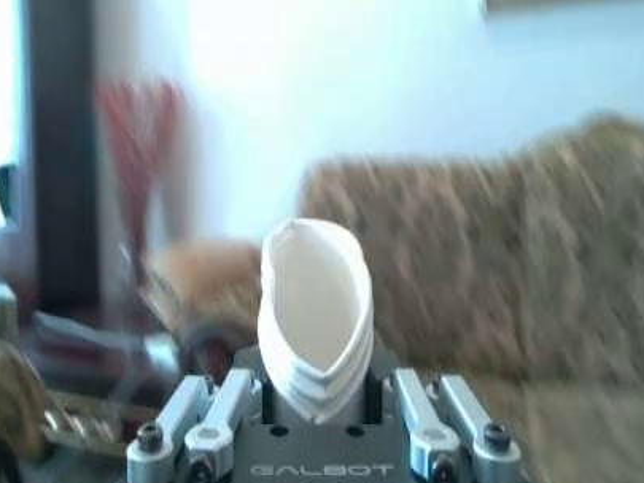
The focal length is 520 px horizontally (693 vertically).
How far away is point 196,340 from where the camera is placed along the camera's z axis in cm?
131.6

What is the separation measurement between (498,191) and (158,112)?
1433 millimetres

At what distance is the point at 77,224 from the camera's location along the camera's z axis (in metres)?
2.31

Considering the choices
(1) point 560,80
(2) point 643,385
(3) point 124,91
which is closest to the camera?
(2) point 643,385

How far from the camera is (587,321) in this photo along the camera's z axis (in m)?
1.57

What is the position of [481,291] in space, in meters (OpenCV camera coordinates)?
(0.489, 0.112, 1.661)

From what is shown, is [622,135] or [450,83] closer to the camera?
[622,135]

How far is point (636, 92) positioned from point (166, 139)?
71.00 inches

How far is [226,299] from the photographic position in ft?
4.52

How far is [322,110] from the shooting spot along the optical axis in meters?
2.12

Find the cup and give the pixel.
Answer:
(315, 313)

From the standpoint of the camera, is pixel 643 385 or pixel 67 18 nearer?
pixel 643 385

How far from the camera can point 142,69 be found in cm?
235.2

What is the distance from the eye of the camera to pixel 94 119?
7.870 ft

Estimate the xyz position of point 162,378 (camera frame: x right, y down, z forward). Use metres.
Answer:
(-0.456, 0.292, 1.461)

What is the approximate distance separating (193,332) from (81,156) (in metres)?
1.37

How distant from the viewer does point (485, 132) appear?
6.409ft

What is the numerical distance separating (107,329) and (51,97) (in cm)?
88.6
